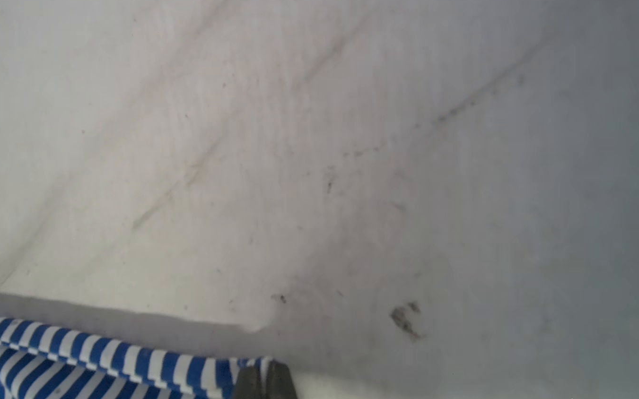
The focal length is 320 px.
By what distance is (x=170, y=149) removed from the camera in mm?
103

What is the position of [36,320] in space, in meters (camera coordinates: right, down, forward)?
(-0.119, 0.048, 0.115)

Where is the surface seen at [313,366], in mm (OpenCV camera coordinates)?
(-3, 49, 102)

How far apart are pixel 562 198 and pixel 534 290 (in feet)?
0.07

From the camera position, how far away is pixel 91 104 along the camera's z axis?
105 millimetres

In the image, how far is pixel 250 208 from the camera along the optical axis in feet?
0.33

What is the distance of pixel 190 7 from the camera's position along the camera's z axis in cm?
9.9

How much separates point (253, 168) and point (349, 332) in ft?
0.18

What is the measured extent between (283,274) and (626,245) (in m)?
0.09

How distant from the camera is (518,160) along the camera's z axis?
9.2 cm

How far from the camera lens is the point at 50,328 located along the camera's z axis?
0.369 ft

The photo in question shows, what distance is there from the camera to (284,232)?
10.0cm

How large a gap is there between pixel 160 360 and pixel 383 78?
0.376 feet

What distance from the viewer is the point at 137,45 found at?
102 mm

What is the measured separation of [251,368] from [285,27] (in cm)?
9.4

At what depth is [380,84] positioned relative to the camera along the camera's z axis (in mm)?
94

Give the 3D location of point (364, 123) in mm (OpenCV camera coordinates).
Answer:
(12, -21, 96)

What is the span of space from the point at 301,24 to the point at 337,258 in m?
0.07
